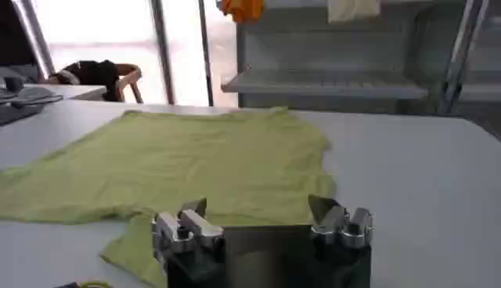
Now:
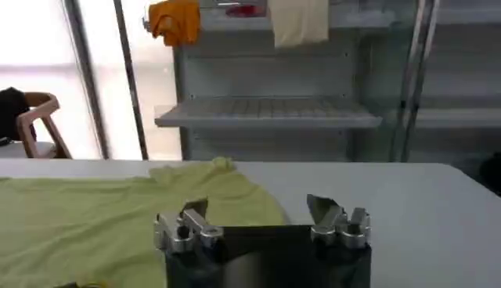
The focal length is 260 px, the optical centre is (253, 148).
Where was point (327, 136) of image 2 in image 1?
[374, 109]
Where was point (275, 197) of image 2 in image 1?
[318, 130]
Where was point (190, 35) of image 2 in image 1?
[255, 12]
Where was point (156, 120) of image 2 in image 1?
[222, 86]
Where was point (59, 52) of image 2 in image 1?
[142, 29]
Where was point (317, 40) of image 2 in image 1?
[369, 14]
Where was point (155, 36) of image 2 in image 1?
[225, 13]
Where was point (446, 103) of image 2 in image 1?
out of view
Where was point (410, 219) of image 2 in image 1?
[414, 146]
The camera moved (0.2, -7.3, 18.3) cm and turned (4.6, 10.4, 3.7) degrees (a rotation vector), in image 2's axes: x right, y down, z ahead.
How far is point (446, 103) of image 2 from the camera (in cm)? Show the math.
Same point in image 1: out of view, so can't triangulate
Depth ≈ 125.2 cm
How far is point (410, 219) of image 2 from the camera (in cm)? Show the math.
Same point in image 1: (414, 146)
Lens distortion: small
Corrected for the turn = (414, 146) rotated by (-4.6, -10.4, -3.7) degrees = (355, 158)
Disparity in y = 158 − 219 = -61 px
Pixels from centre = 158 − 148 = 10 px
Depth = (focal length × move down − pixels from centre × move ahead) / disparity = (260 × (-7.3) − 10 × 18.3) / (-61) = (-1898 − 183) / (-61) = -2081 / (-61) = 34.1 cm
